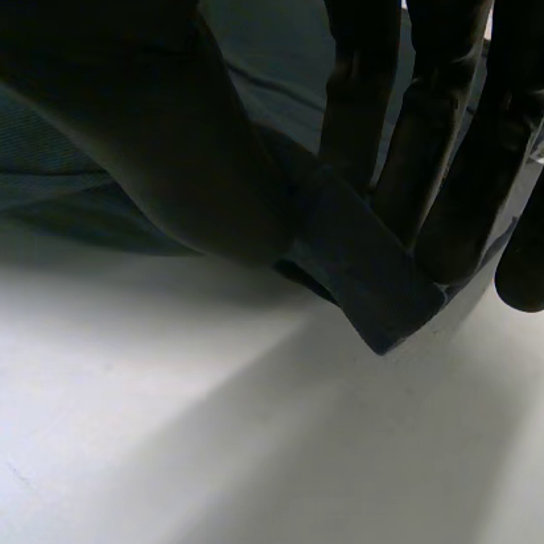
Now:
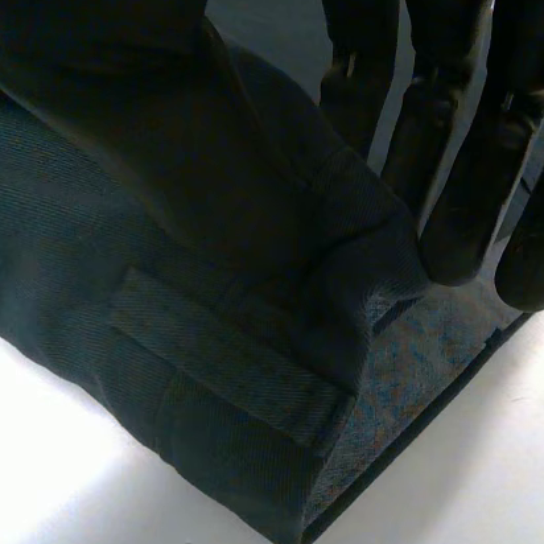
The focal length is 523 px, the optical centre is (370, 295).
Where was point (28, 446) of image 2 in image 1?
out of view
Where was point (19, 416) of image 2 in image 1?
out of view
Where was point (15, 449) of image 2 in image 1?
out of view
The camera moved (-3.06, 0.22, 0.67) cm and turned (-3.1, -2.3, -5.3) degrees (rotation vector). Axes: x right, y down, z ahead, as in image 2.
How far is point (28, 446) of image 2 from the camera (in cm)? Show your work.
Same point in image 1: out of view, so can't triangulate
Depth by eye ≈ 12.4 cm
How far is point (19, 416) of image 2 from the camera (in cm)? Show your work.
Same point in image 1: out of view, so can't triangulate
Depth by eye ≈ 12.7 cm
